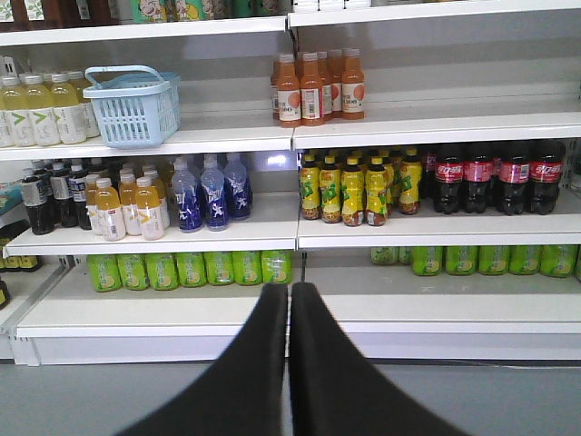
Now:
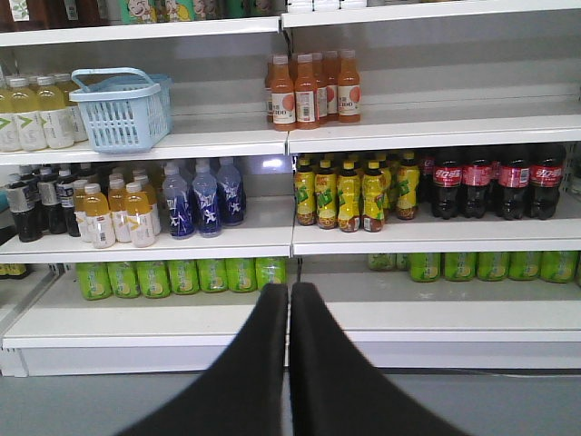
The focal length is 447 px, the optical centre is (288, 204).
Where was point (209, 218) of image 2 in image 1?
[216, 212]
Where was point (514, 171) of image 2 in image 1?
[514, 167]
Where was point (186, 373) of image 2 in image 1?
[192, 363]
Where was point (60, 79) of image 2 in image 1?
[73, 76]
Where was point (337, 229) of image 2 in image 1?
[341, 223]
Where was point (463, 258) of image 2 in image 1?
[464, 252]
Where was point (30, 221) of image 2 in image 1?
[43, 214]
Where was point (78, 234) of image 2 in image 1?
[89, 227]
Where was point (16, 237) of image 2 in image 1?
[29, 230]
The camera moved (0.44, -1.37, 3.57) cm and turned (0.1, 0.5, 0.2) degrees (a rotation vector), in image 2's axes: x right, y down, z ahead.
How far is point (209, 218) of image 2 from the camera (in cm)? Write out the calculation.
Same point in image 1: (216, 212)
Lens distortion: small
Without the rotation = (216, 212) rotated by (-0.1, -0.5, -0.2) degrees = (212, 213)
Disparity in y = 213 - 218 = -5 px, too small to triangulate
Depth ≈ 117.9 cm
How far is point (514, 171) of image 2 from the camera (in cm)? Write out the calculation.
Same point in image 1: (514, 167)
Lens distortion: small
Without the rotation = (514, 167) rotated by (-0.1, -0.5, -0.2) degrees = (509, 167)
Disparity in x = 509 - 514 = -5 px, too small to triangulate
Depth ≈ 126.4 cm
